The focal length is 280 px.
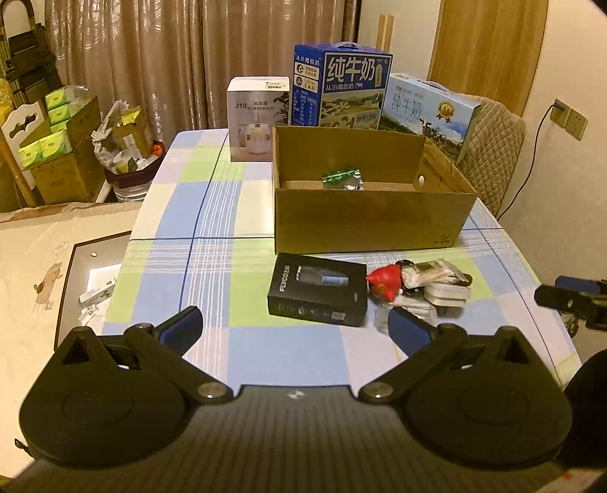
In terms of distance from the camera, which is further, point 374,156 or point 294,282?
point 374,156

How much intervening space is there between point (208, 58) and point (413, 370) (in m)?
1.629

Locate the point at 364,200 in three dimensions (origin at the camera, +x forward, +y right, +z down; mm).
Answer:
(385, 94, -56)

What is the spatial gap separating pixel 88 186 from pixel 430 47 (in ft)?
4.576

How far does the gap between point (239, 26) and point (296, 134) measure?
3.887 ft

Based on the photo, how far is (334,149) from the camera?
0.556m

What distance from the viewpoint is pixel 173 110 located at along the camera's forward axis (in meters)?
1.490

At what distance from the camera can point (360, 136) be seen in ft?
1.766

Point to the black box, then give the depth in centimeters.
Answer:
(319, 290), 35.8 centimeters

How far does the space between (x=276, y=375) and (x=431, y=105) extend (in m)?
0.732

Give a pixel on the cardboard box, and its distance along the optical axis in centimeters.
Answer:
(372,222), 41.9 centimeters

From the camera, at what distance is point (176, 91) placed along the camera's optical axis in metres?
1.418

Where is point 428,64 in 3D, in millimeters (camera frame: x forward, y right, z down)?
(699, 419, -558)

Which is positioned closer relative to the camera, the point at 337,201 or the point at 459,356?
the point at 459,356

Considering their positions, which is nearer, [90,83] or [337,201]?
[337,201]

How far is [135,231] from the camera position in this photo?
0.472m

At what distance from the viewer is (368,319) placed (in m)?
0.379

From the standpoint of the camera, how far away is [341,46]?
19.52 inches

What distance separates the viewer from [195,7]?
1016 millimetres
